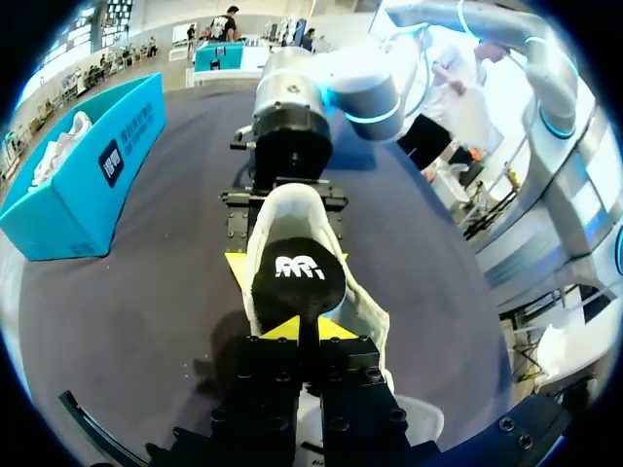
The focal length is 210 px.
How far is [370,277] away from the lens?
10.15 inches

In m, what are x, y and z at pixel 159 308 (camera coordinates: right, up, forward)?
(-0.164, -0.077, 0.171)

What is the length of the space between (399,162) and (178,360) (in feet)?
1.858

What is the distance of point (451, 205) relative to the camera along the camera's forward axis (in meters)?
1.703

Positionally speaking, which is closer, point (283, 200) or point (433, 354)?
point (283, 200)

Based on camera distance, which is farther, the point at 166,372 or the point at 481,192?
the point at 481,192

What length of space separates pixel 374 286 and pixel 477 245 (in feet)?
2.278

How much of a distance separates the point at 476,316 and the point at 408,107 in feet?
1.550

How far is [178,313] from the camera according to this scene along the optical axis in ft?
0.577

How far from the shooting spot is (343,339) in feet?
0.292

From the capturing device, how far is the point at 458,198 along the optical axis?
1.622 m

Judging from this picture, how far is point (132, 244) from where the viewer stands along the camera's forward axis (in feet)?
0.642

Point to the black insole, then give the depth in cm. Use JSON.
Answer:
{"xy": [298, 278], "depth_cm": 12.8}

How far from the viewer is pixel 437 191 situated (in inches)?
73.06

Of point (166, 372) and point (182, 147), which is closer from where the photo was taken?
point (166, 372)

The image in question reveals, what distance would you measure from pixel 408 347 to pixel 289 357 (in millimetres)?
211

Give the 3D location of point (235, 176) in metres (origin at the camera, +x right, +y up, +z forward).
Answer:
(-0.117, 0.097, 0.298)

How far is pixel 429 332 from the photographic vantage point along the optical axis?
0.231 meters
